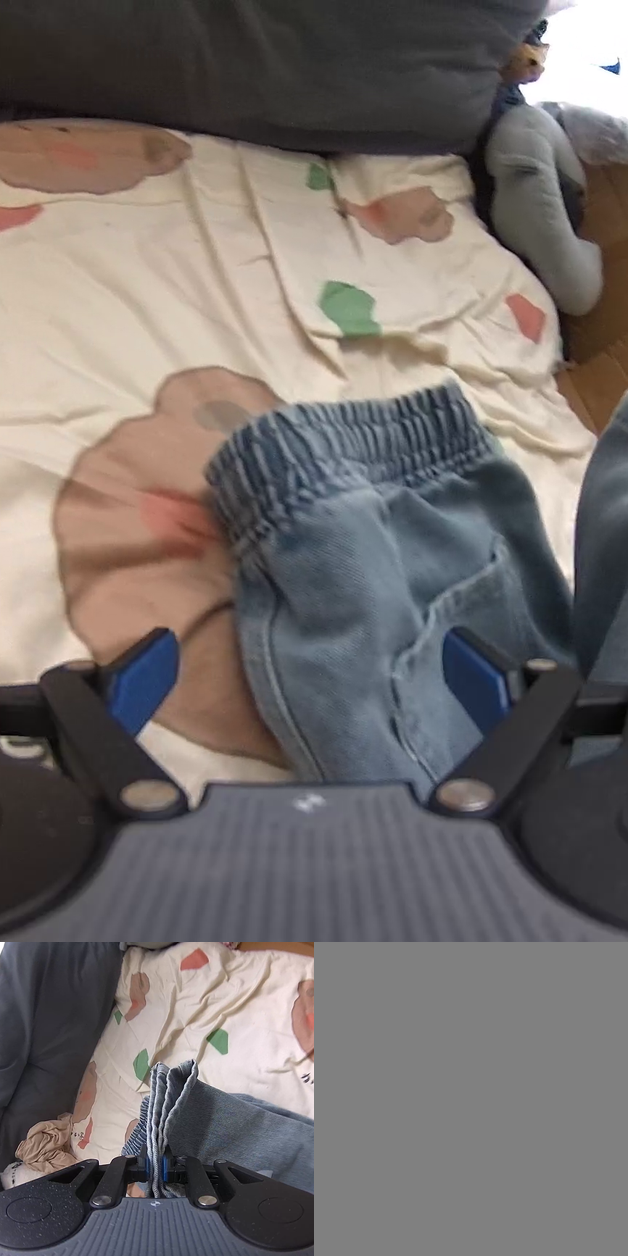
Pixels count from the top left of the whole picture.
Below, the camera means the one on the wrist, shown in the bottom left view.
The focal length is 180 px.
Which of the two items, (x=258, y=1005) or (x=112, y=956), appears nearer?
(x=258, y=1005)

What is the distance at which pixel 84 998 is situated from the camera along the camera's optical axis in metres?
0.431

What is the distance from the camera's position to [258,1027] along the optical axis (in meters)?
0.273

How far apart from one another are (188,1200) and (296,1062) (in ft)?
0.966

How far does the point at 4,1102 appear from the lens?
1.417 feet

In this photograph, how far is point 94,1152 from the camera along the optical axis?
0.459 metres

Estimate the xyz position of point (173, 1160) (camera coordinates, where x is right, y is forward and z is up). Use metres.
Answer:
(0.009, 0.098, -0.035)

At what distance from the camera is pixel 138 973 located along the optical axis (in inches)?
16.07

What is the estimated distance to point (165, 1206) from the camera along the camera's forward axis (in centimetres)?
5.3

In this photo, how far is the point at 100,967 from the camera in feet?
1.293

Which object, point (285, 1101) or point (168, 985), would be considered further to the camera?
point (168, 985)

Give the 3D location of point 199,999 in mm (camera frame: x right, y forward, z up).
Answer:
(90, 331, 212)

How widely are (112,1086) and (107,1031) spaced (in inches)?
7.57

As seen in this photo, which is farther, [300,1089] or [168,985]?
[168,985]

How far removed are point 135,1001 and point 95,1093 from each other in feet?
0.955

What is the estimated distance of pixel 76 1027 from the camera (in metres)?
0.469

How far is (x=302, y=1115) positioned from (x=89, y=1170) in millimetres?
287
